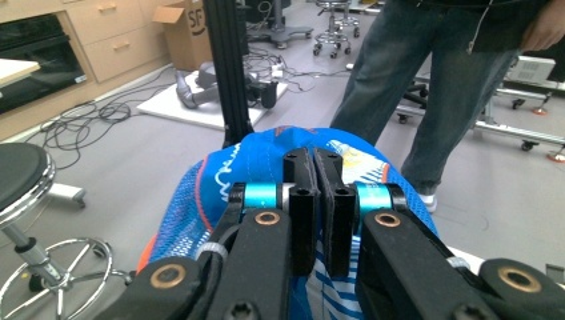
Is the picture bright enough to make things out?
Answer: Yes, the room is well lit and most things are easy to make out.
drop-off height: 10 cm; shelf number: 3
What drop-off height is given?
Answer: The drop-off height given is 10 cm.
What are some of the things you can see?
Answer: Black gripper, blue patterned bag or fabric, stools, cables, cardboard box, person's legs
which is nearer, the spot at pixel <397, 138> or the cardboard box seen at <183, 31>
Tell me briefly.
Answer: The nearer one is the spot at pixel <397, 138>.
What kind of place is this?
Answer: A lab or workshop with a grey floor
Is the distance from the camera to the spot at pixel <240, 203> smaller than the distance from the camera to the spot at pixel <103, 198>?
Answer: Yes
